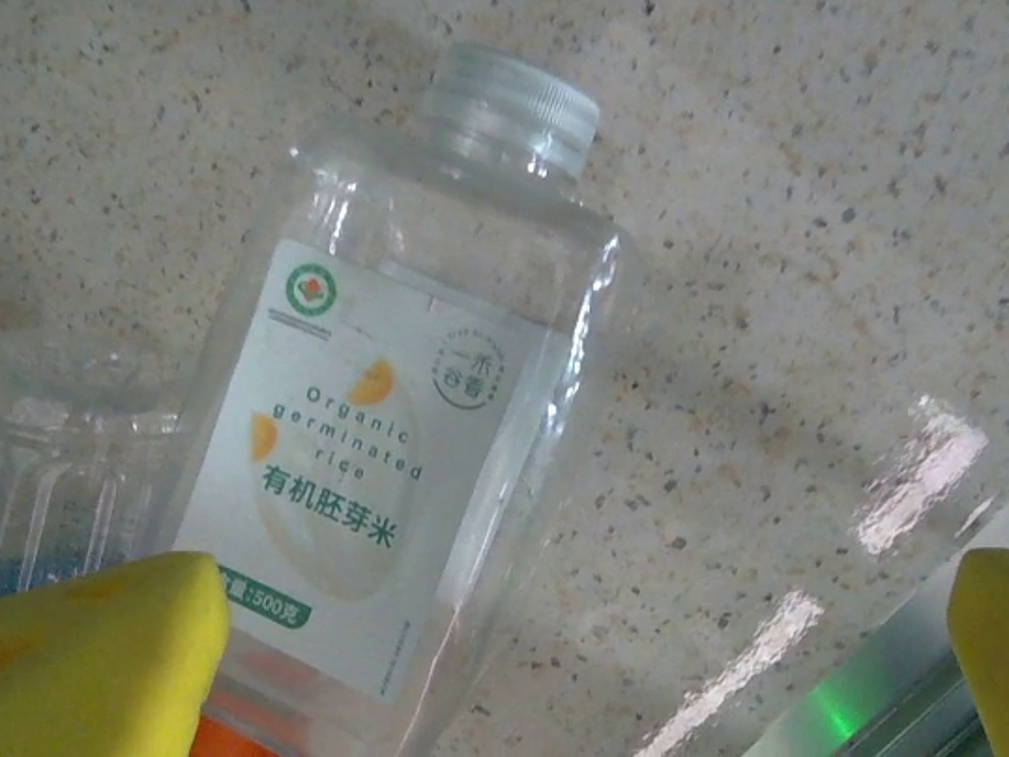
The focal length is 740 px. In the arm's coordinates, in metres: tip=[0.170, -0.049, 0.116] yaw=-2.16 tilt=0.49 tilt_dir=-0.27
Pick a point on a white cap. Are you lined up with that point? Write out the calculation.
White cap: pixel (485, 92)
Going straight down, the gripper lands at: (648, 443)
Offset right in the picture ≈ -0.030 m
Offset up in the picture ≈ 0.083 m
Picture right, in the arm's axes = (cos(yaw), sin(yaw)) = (cos(-2.16), sin(-2.16)) = (-0.556, -0.831)
Picture up, in the arm's axes = (-sin(yaw), cos(yaw)) = (0.831, -0.556)
Move = offset right × picture right + offset up × picture up = -0.030 × (-0.556, -0.831) + 0.083 × (0.831, -0.556) = (0.086, -0.021) m
New position = tip + move = (0.170, -0.049) + (0.086, -0.021) = (0.256, -0.070) m
Distance to move = √(0.086² + (-0.021)²) = 0.089 m
Lined up (within 0.02 m)? 0.089 ≥ 0.02, so no
